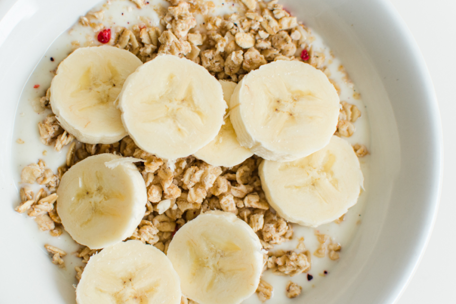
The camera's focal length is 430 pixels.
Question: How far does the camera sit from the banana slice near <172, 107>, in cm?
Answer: 12.8 cm

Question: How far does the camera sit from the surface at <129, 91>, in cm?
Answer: 12.5 cm

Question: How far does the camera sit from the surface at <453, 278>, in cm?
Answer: 16.7 cm

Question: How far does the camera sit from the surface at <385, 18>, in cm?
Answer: 13.4 cm

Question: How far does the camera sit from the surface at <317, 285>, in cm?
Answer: 14.8 cm

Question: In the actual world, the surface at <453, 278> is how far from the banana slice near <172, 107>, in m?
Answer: 0.130 m

